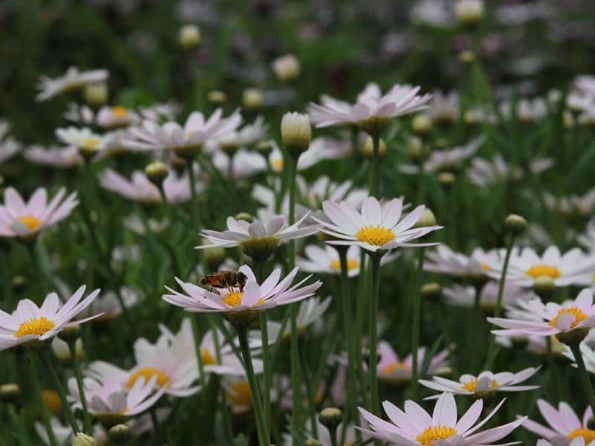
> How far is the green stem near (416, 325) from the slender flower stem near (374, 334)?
50 millimeters
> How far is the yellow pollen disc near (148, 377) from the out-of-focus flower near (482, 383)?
141 millimeters
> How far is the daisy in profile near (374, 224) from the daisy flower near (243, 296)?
75 millimeters
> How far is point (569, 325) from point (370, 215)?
79 millimeters
